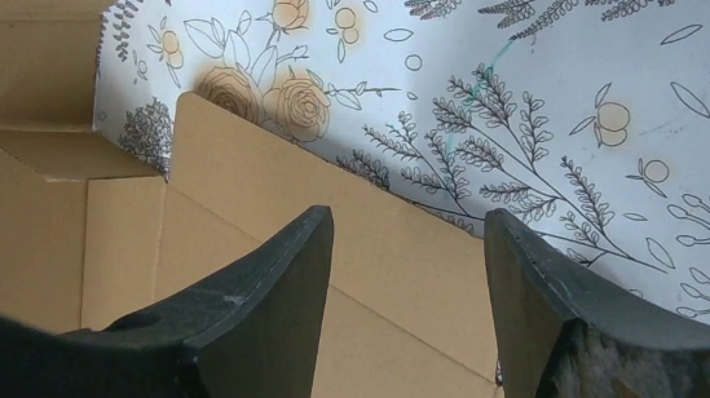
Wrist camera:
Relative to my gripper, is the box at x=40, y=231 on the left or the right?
left
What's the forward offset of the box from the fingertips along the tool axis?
7.2 centimetres
